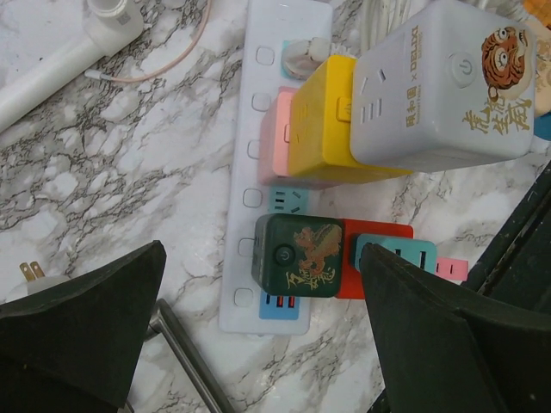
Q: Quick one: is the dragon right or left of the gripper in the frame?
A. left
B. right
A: B
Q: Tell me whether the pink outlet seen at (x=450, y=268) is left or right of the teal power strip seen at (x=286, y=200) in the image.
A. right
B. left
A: A
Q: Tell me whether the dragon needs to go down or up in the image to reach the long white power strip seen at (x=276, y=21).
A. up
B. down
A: A
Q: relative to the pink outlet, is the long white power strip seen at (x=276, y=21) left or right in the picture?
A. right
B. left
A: B
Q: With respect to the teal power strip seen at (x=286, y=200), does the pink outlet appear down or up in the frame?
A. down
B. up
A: A
